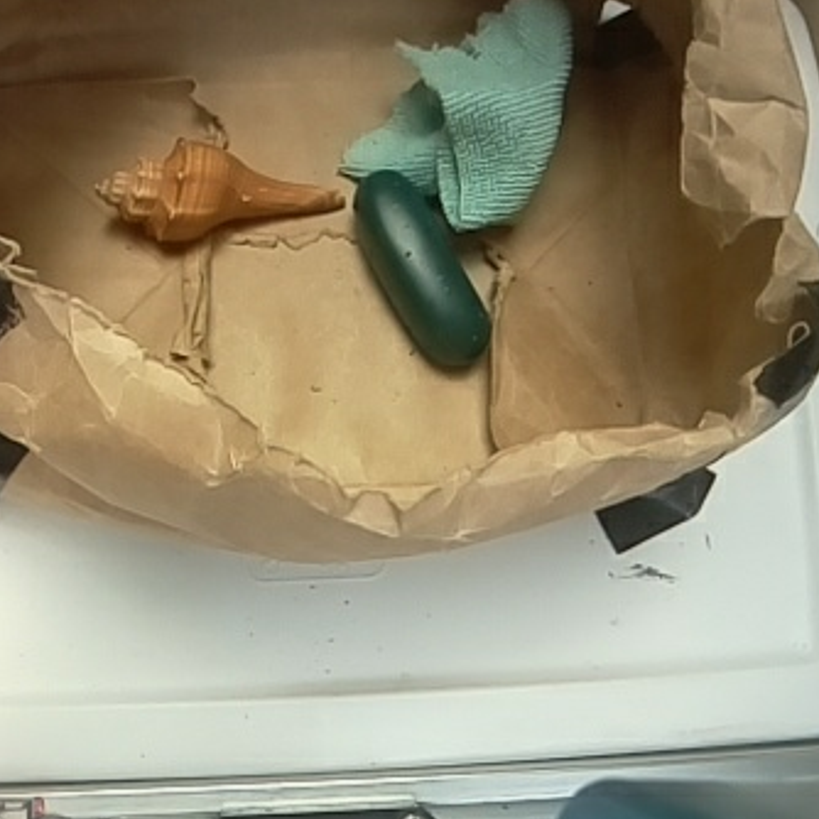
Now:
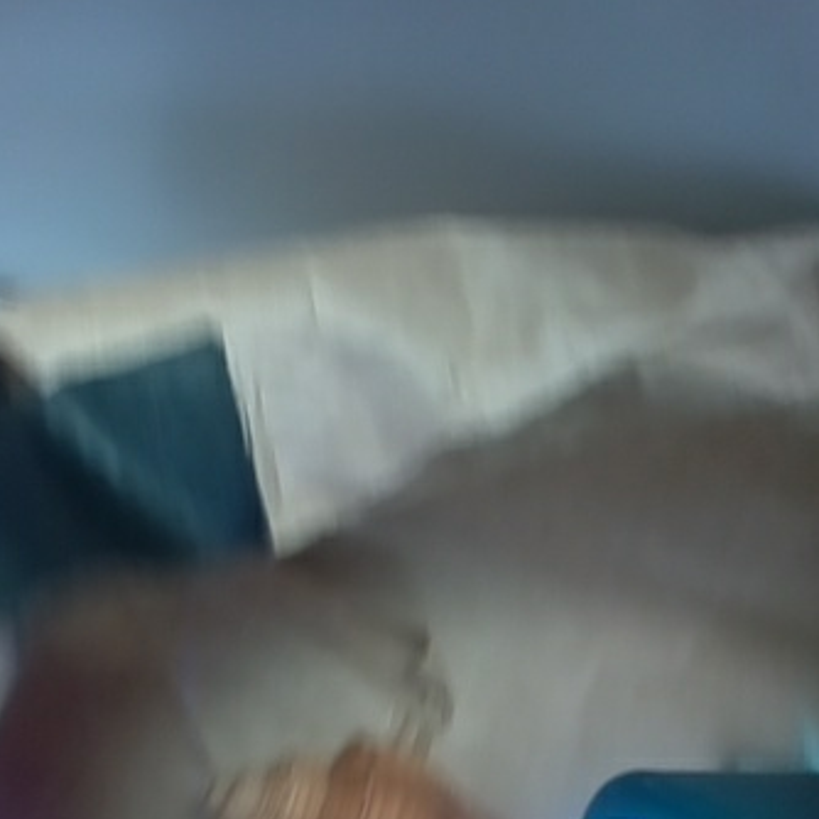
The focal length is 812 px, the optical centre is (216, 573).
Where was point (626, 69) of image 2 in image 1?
out of view
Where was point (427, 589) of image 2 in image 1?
[190, 72]
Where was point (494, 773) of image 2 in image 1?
[261, 158]
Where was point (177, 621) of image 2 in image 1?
[53, 139]
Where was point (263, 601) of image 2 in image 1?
[99, 111]
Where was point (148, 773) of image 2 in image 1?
[66, 225]
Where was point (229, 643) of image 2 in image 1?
[88, 140]
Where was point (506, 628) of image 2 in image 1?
[241, 80]
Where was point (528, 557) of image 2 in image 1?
[238, 34]
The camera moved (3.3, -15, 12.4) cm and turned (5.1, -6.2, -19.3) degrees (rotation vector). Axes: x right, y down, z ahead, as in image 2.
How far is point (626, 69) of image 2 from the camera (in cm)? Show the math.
Same point in image 1: out of view, so can't triangulate
Depth ≈ 11.6 cm
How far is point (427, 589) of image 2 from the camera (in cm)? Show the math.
Same point in image 1: (190, 72)
Lens distortion: too large to triangulate
Depth ≈ 17.9 cm
